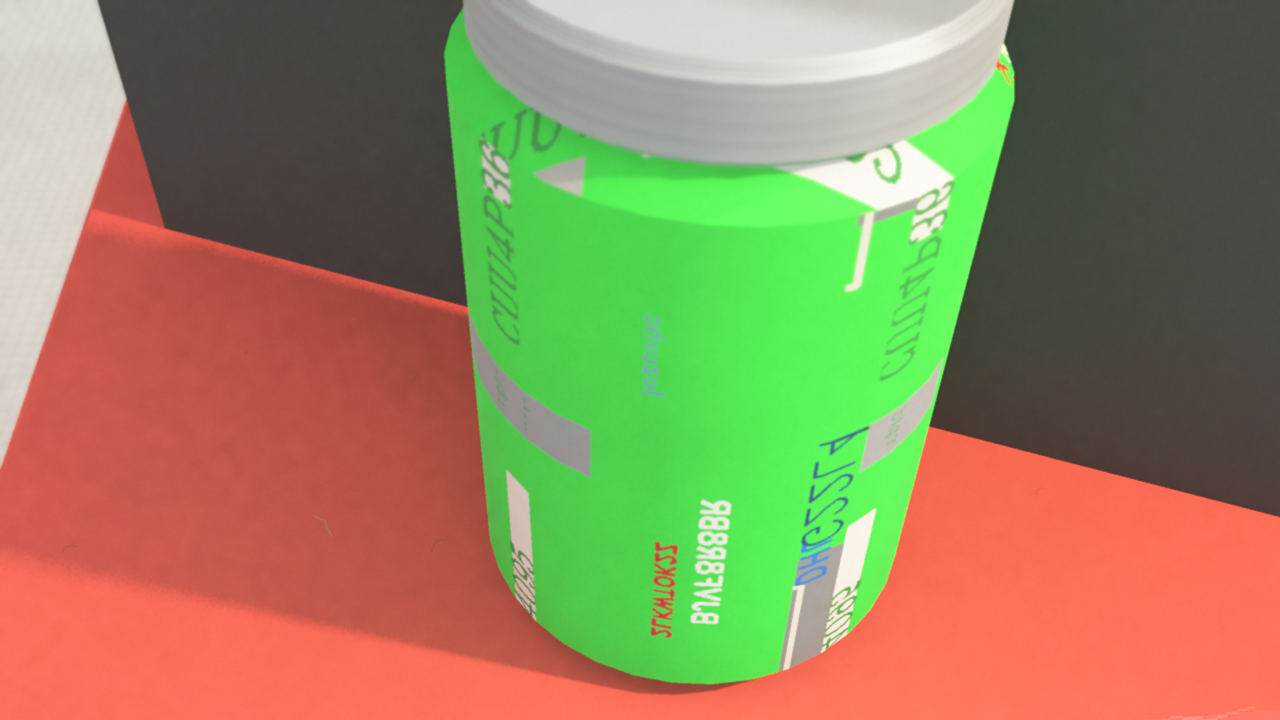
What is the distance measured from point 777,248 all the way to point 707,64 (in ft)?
0.08

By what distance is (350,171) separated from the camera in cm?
29.2

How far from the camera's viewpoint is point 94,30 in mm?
1981

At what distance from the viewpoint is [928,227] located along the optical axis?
17.0 centimetres

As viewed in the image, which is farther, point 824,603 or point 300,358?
point 300,358

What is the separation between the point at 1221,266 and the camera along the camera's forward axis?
234 millimetres

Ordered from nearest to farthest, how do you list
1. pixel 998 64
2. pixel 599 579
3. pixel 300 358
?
pixel 998 64 → pixel 599 579 → pixel 300 358

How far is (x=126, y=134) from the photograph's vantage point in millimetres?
356

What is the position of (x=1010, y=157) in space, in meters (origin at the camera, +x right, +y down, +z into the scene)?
(0.067, -0.036, 0.234)

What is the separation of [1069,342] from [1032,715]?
0.07 m

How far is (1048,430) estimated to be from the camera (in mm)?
274

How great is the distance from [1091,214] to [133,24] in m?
0.20

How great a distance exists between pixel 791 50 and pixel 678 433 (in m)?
0.06

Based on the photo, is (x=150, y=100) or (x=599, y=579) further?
(x=150, y=100)

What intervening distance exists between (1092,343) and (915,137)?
0.11 meters

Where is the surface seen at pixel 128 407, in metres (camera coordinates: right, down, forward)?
(-0.112, 0.010, 0.284)

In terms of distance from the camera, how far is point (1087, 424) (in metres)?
0.27

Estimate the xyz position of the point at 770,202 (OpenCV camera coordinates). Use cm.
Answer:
(1.6, -1.9, 15.9)

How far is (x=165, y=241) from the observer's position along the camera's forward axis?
12.76 inches

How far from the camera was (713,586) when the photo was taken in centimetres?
21.0

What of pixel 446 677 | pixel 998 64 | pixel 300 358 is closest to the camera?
pixel 998 64

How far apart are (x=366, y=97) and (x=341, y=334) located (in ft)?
0.19

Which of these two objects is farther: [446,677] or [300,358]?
[300,358]
